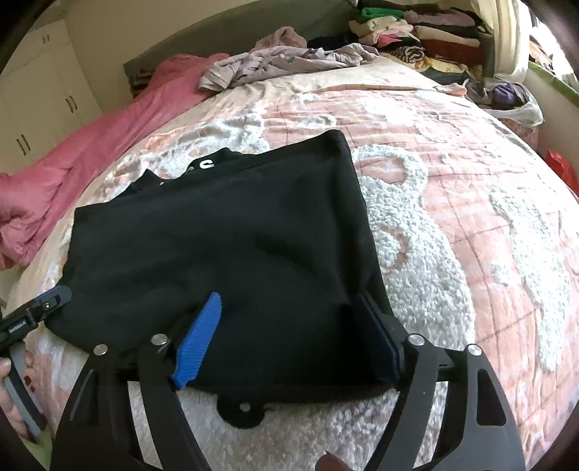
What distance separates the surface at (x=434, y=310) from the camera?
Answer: 10.1 cm
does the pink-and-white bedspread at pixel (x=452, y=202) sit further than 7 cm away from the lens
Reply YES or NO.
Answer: YES
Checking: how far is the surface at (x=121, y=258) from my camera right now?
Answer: 16.0 cm
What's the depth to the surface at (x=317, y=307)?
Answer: 11.3 cm
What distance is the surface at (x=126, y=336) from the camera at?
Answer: 11.4 cm
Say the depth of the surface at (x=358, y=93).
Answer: 37.3 cm
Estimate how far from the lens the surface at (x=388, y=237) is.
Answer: 14.6 cm
